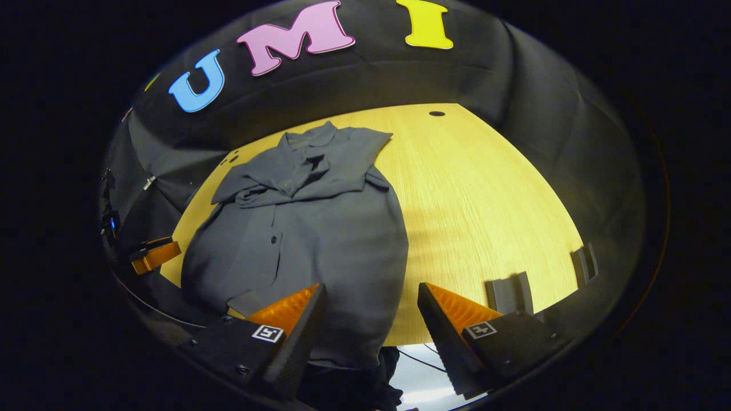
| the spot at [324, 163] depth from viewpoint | 0.357 metres |
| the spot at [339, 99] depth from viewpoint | 0.548 metres |
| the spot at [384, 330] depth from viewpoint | 0.157 metres |
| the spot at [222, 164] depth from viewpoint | 0.636 metres |
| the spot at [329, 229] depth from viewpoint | 0.264 metres |
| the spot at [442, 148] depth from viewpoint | 0.357 metres |
